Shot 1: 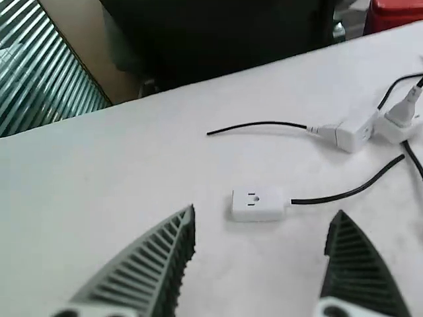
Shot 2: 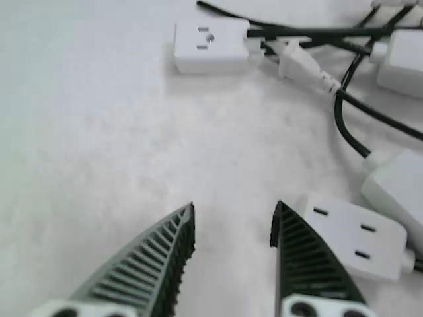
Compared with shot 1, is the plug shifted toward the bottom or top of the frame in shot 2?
Top
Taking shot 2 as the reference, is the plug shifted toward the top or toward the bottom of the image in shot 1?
Toward the bottom
